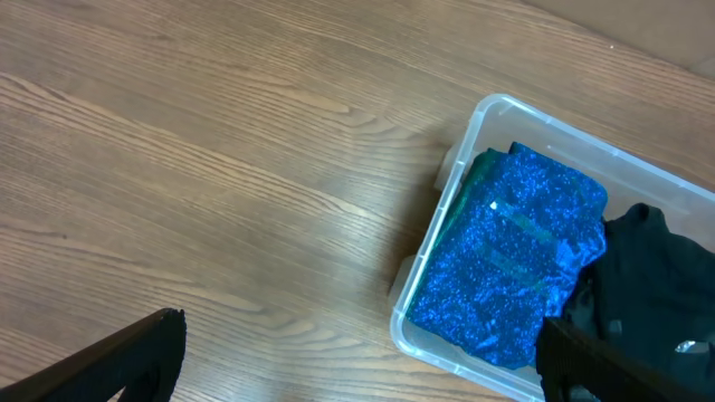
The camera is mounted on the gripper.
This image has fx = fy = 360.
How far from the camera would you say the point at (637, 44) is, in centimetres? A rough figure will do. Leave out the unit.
54
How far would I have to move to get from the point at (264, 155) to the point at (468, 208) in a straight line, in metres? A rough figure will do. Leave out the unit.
0.27
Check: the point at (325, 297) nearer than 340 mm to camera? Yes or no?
No
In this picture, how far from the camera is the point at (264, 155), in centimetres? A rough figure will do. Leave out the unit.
48
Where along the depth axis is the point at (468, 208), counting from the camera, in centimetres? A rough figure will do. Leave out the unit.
36
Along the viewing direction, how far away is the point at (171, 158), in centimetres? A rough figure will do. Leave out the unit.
47
